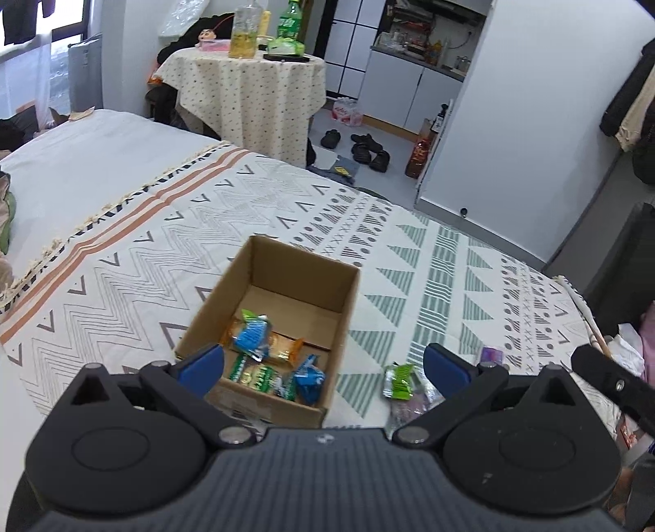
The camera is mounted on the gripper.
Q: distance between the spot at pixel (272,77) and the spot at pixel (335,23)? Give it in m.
They're about 2.630m apart.

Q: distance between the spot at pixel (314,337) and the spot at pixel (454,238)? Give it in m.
They're about 0.459m apart.

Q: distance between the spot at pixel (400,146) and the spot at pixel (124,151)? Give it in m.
They're about 2.149m apart.

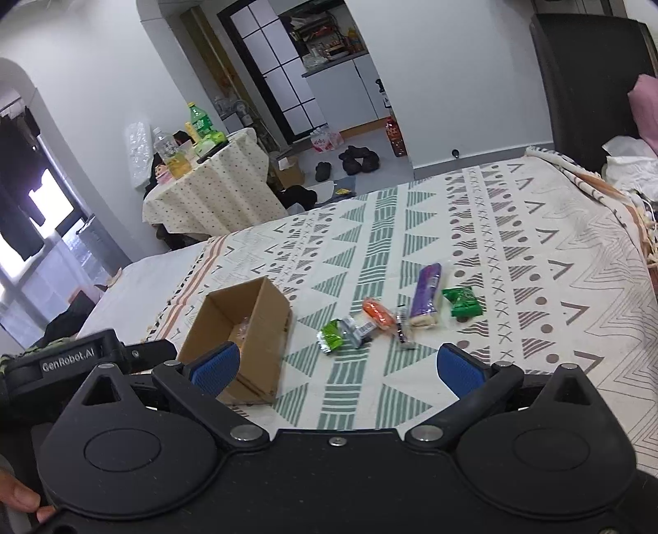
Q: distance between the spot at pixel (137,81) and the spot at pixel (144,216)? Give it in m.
They're about 1.140m apart.

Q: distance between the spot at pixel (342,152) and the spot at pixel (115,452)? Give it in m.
They're about 2.505m apart.

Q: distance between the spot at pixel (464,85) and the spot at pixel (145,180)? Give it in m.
They're about 1.951m apart.

